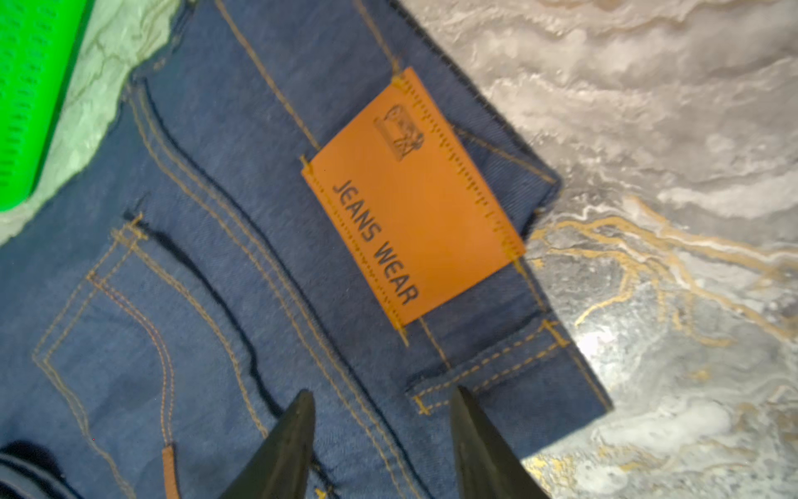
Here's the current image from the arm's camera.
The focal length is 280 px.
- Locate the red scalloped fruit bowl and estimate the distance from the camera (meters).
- no red scalloped fruit bowl in view
- left or right to line up w/ the cloth at (217, 172)?
- left
